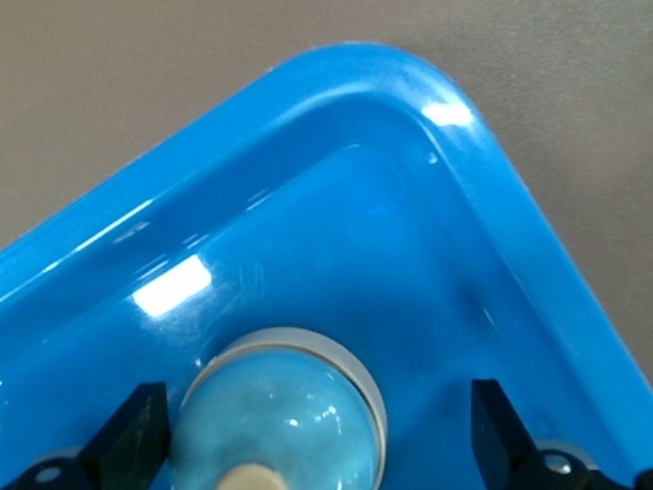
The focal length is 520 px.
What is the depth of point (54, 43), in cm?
17.2
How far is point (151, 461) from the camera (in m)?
0.137
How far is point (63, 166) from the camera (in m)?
0.173
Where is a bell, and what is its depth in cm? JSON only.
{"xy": [283, 427], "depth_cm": 13.2}
